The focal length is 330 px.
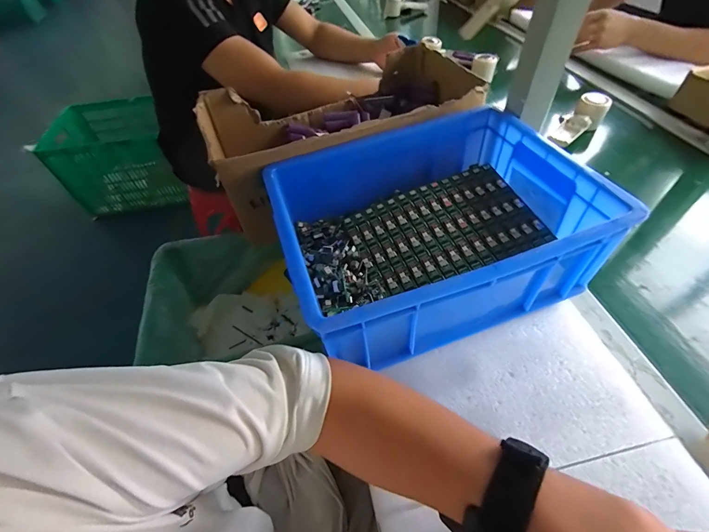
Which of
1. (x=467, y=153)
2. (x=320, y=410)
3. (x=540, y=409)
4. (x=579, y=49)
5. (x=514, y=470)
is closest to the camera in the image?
(x=514, y=470)

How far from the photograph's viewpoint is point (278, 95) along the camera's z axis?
0.874 meters

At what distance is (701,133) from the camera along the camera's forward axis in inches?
25.25

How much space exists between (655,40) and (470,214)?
836 mm

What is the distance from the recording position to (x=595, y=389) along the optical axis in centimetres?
33.1

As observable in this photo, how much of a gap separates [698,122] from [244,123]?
3.014ft

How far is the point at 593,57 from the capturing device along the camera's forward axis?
0.848 m

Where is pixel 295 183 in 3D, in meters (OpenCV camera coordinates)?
(-0.079, -0.111, 0.443)

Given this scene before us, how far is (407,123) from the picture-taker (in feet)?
1.483

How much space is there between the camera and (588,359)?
1.151ft

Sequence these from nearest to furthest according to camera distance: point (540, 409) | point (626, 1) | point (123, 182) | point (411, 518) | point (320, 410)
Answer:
point (320, 410) → point (411, 518) → point (540, 409) → point (626, 1) → point (123, 182)

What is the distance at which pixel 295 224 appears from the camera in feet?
1.576

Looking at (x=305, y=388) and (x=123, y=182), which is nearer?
(x=305, y=388)

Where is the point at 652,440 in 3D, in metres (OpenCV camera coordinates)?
(0.269, 0.157, 0.299)

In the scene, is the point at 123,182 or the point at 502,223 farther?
the point at 123,182

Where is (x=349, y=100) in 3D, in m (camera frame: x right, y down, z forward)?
(-0.010, -0.328, 0.655)

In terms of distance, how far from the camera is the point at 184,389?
0.639 ft

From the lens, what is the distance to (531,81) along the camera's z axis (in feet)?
1.356

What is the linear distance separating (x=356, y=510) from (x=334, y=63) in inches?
46.00

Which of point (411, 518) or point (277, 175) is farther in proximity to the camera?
point (277, 175)

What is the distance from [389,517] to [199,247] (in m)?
0.975

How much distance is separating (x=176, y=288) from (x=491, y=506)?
38.90 inches

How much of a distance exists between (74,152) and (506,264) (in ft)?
6.738
